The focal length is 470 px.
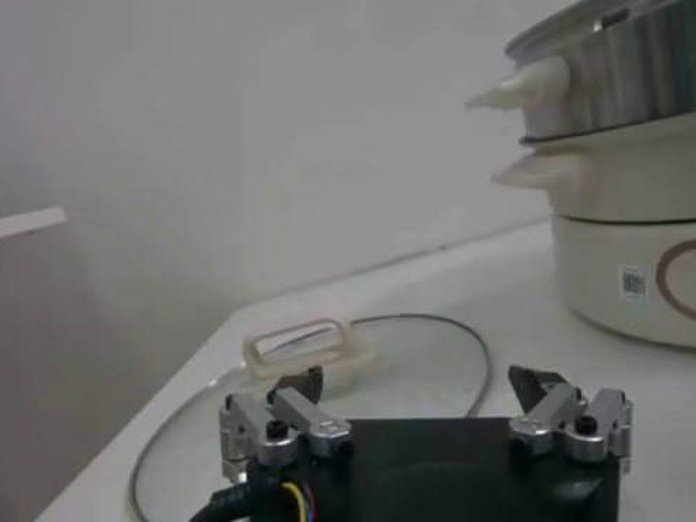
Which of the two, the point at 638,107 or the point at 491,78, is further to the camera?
the point at 491,78

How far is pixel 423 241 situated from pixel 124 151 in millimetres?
475

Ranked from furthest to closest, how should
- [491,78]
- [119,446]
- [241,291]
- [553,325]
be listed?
[241,291]
[491,78]
[119,446]
[553,325]

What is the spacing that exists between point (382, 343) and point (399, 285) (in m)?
0.182

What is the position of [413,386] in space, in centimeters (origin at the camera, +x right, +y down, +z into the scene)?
(5.0, 9.5, 34.9)

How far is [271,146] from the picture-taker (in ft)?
2.340

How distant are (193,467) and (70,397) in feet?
2.087

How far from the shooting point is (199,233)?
75.7 centimetres

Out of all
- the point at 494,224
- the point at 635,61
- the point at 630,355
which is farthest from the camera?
the point at 494,224

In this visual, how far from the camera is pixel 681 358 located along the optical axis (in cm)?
27.3

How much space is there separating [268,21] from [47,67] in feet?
1.085

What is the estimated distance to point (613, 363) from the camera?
29.4 centimetres

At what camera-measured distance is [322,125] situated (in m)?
0.698

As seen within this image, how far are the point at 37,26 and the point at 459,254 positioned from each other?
68.3cm

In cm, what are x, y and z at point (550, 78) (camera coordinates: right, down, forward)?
(12.2, -10.9, 26.9)

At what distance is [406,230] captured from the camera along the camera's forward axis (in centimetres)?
72.4

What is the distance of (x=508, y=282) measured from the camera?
499 millimetres

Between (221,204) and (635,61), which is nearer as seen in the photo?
(635,61)

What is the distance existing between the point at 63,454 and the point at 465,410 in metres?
0.875

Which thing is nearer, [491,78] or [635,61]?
[635,61]

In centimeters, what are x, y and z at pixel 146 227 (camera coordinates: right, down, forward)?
(-31.3, -5.2, 76.3)

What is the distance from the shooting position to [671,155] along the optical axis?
0.757 feet

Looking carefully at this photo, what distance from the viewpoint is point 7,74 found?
726mm
